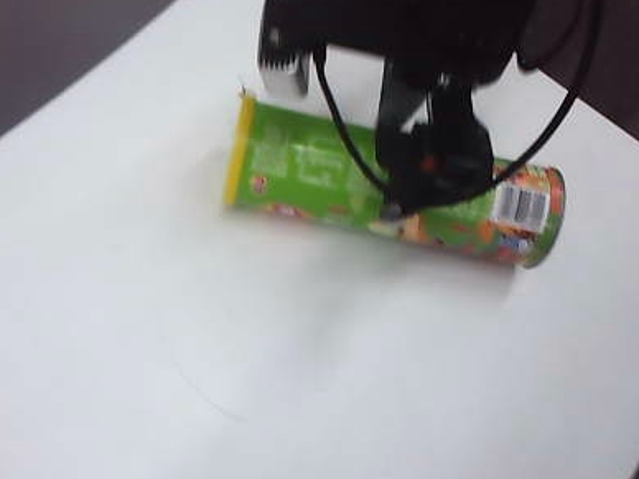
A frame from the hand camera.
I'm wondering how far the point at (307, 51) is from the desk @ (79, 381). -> ~22.4 cm
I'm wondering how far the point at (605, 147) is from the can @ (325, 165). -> ~25.9 cm
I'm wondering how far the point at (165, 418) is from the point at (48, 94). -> ~80.2 cm
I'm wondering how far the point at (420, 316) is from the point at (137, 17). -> ~84.9 cm
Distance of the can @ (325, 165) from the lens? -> ~44.7 cm
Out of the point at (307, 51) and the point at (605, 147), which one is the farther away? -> The point at (605, 147)
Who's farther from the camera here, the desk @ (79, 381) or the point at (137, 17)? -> The point at (137, 17)
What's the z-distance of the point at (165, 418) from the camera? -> ~42.2 cm
